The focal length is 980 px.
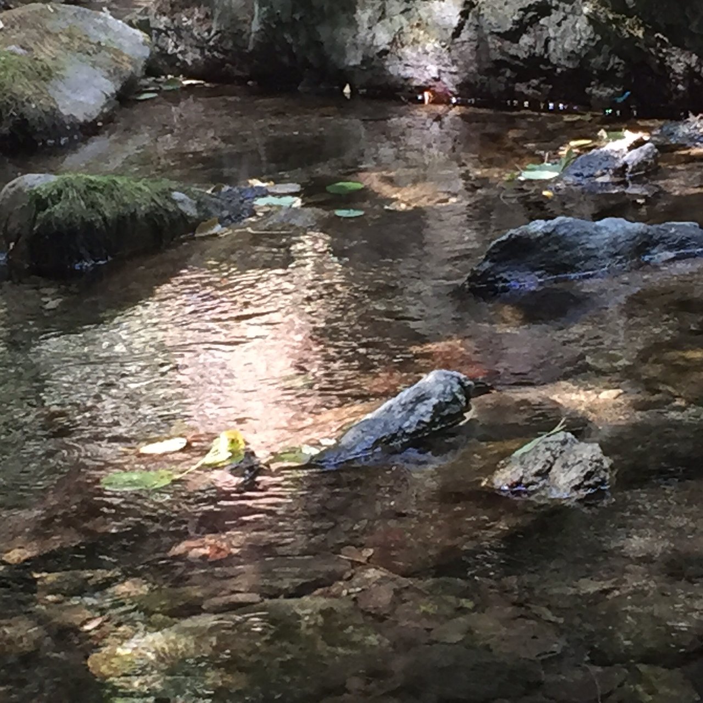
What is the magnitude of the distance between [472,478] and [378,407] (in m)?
0.56

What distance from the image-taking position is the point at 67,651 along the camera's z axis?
218 cm

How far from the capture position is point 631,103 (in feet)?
25.2

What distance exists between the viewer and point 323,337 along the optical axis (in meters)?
3.94

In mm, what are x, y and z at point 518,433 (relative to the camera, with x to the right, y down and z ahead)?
(512, 252, 3018)

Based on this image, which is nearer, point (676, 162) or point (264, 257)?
point (264, 257)

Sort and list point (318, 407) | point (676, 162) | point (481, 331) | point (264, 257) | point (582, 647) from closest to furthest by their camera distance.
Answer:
point (582, 647), point (318, 407), point (481, 331), point (264, 257), point (676, 162)

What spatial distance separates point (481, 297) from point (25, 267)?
8.16 ft

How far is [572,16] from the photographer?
25.6 feet

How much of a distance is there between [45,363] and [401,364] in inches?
56.1

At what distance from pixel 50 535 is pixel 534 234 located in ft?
8.95

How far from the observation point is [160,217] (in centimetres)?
555

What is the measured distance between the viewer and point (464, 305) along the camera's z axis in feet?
13.8

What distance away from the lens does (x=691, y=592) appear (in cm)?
221

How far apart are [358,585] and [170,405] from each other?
1335 millimetres

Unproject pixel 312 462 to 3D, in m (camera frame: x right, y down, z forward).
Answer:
(-0.12, 0.33, 2.93)

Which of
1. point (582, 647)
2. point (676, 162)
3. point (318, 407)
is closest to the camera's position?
point (582, 647)

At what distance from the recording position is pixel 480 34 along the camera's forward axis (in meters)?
8.27

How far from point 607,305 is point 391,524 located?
6.24ft

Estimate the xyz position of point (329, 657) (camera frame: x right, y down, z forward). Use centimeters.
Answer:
(-5, 65, 210)

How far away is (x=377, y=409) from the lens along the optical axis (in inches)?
125

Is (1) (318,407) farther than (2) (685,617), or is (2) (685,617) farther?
(1) (318,407)

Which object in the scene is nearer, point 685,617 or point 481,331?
point 685,617
